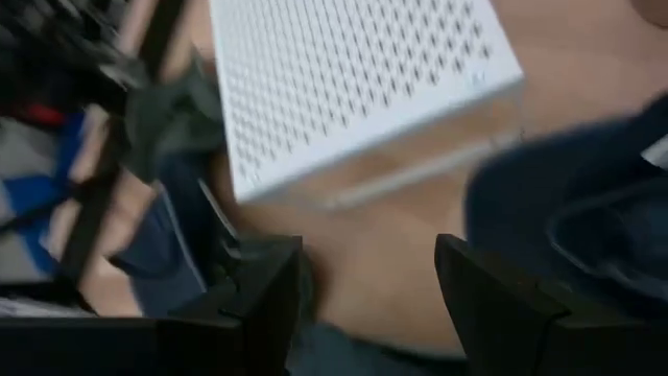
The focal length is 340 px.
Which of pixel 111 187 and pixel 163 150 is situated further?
pixel 111 187

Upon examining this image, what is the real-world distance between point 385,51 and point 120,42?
0.647 metres

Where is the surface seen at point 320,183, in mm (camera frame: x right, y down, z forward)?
(-17, -9, 397)

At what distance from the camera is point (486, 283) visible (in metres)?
0.076

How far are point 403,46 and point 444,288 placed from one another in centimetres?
17.7

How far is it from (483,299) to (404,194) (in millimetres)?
271

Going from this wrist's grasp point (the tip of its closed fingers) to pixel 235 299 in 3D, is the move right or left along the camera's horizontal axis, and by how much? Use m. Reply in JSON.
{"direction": "left", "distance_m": 0.029}

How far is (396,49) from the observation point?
22.6 centimetres

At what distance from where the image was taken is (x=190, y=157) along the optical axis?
0.432m

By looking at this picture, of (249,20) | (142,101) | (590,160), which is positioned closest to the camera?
(590,160)

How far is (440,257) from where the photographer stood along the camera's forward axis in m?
0.101

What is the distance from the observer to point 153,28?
0.599m

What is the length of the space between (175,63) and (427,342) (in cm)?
57.5

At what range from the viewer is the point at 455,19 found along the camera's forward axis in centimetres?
21.0

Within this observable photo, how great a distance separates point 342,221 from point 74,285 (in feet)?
1.852

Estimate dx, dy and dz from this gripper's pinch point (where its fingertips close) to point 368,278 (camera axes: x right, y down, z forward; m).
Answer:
(0.025, 0.072, 0.241)

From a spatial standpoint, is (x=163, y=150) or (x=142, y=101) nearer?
(x=163, y=150)

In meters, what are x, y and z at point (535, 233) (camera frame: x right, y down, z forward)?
(0.166, 0.035, 0.276)

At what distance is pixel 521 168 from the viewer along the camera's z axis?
0.285 m

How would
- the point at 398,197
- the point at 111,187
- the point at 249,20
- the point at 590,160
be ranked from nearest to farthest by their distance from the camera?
the point at 590,160
the point at 249,20
the point at 398,197
the point at 111,187

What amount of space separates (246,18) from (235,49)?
0.098ft

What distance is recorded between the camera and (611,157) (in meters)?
0.242

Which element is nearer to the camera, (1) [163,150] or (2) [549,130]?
(2) [549,130]

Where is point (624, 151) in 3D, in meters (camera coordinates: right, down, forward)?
(0.210, -0.028, 0.242)

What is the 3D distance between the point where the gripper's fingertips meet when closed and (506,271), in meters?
0.043

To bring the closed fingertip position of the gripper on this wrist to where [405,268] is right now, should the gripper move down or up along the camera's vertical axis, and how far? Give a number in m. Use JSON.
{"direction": "down", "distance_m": 0.059}

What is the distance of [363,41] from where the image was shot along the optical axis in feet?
0.786
